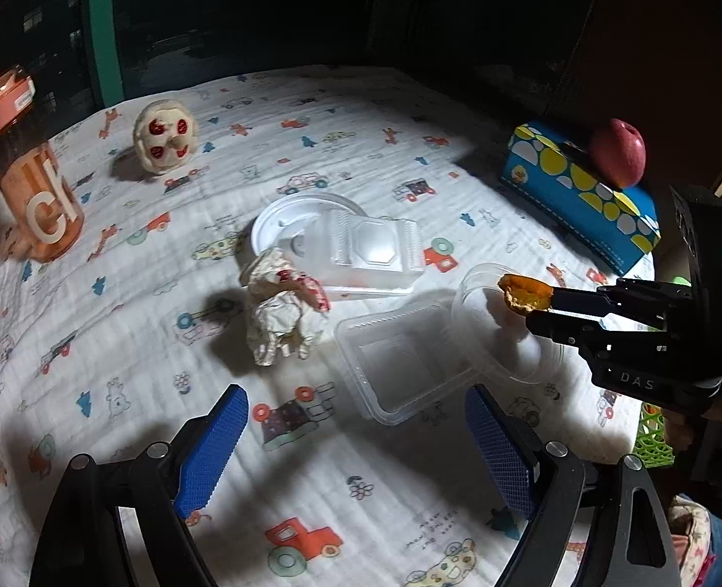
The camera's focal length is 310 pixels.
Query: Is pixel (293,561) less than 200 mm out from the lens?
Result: yes
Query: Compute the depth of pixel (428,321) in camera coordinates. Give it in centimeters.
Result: 22.3 cm
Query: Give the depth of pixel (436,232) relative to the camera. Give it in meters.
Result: 0.280 m
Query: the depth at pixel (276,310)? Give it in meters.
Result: 0.157 m
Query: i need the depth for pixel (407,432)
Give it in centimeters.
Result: 17.4 cm
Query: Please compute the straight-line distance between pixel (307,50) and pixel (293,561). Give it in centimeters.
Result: 77.3 cm
